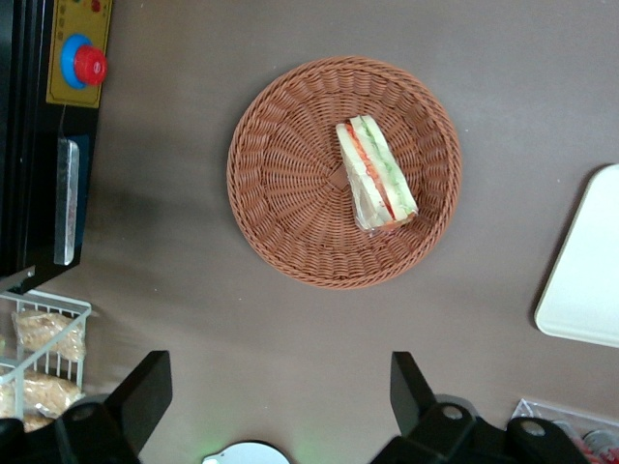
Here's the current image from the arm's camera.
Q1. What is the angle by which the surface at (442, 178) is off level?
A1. 66°

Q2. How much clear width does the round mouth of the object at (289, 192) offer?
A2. 27cm

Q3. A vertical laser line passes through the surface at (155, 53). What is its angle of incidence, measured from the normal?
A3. 0°

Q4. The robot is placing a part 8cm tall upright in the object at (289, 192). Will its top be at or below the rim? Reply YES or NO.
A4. NO

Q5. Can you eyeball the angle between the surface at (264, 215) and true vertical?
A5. 35°

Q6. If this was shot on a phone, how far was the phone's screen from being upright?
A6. 72°

